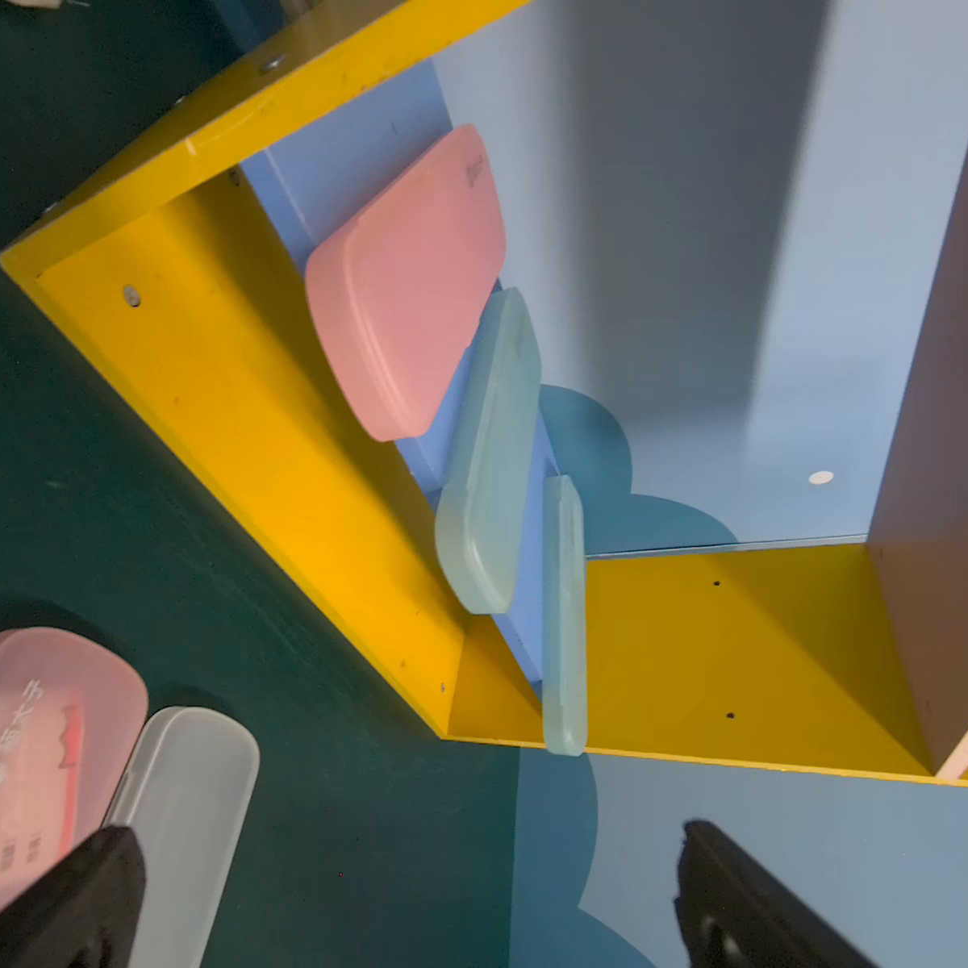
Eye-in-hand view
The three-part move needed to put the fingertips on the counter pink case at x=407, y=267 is 0.1 cm to the left, 7.7 cm up and 17.0 cm forward.
